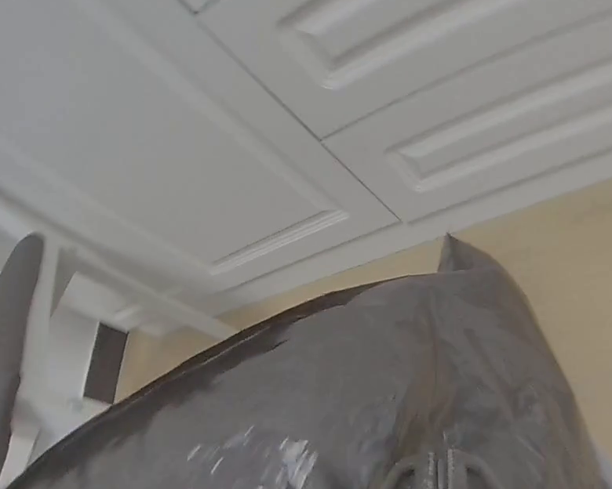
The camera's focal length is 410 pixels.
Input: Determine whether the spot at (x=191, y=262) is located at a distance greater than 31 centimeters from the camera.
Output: Yes.
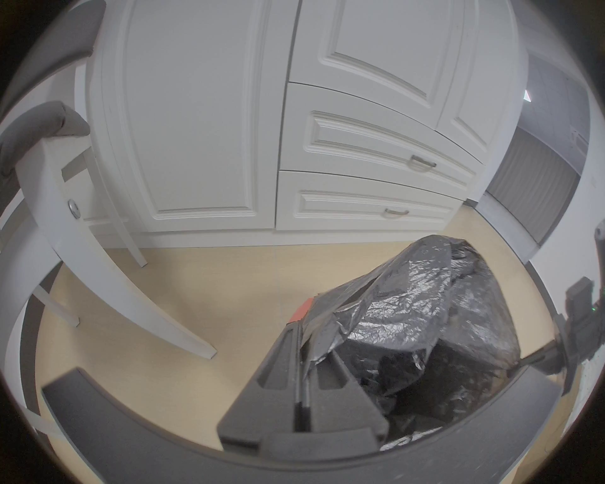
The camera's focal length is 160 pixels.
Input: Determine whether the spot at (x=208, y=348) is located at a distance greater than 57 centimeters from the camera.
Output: No.
